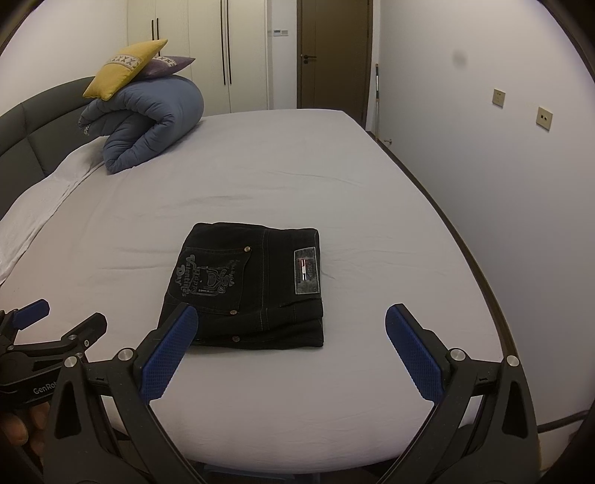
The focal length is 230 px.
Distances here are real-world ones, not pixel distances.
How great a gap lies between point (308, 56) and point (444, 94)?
190.7cm

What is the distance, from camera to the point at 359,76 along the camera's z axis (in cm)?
250.5

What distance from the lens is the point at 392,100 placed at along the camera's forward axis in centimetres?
227.9

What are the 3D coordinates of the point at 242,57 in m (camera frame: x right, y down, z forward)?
(-0.639, -2.359, 2.187)

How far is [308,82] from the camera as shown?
2.586 metres

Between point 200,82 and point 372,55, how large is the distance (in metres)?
2.347

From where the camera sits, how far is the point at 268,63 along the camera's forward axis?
2.319 meters

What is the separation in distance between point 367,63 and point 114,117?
10.203 feet

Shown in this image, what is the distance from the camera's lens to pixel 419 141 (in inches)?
76.39

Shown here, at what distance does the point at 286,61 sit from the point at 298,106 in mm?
697

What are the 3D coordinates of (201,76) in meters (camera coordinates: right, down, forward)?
(-1.187, -2.162, 2.243)

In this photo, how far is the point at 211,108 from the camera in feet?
8.486

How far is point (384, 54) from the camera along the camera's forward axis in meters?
2.095

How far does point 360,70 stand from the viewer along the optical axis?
95.92 inches

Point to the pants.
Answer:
[249,287]
